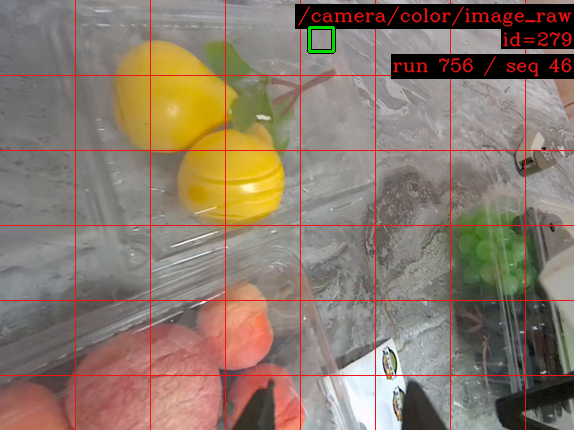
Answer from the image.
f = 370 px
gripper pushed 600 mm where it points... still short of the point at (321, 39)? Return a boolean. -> false
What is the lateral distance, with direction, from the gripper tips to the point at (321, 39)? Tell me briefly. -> 14 mm to the left, more or less.
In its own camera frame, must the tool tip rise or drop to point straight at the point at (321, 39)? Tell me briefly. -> Up from the camera's view.
